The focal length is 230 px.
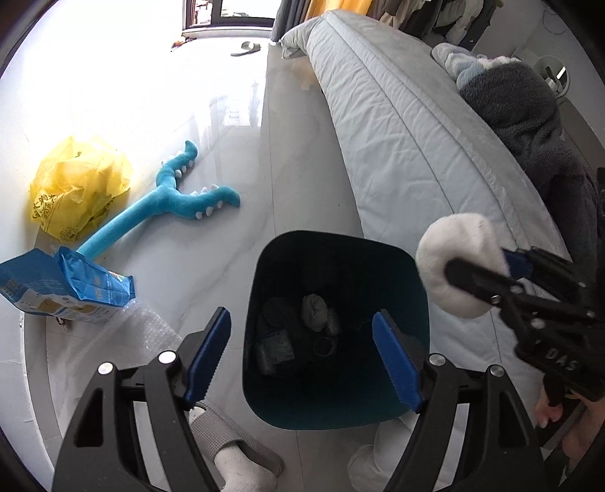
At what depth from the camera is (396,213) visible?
1.048ft

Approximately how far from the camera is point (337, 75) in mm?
478

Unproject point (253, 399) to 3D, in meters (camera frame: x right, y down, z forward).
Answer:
(-0.046, 0.147, 0.193)

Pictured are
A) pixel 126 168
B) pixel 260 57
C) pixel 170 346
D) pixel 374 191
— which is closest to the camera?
pixel 374 191

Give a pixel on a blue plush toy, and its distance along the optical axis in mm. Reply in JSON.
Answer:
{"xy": [170, 204], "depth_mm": 507}

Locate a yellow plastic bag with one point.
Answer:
(76, 193)

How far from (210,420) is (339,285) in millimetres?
374

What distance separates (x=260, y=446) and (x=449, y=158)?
2.014 feet

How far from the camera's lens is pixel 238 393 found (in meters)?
0.414

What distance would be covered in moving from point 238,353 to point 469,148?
21.19 inches

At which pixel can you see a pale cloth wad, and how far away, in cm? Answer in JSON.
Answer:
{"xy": [315, 307], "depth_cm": 47.6}

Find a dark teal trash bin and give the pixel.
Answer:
(265, 303)

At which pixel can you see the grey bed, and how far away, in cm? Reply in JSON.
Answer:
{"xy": [416, 151], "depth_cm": 27.3}

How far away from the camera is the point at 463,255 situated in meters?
0.112

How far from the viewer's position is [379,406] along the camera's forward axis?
0.239 meters

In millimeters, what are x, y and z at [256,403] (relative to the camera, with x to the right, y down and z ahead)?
(-44, 152, 192)

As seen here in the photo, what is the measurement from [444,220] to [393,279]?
20.5 cm

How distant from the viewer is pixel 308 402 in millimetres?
295

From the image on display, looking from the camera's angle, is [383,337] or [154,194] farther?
[154,194]

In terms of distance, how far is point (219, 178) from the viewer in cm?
60.8

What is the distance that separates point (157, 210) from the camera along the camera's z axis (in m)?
0.499

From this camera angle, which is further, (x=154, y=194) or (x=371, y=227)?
(x=154, y=194)

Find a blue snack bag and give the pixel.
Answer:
(68, 291)
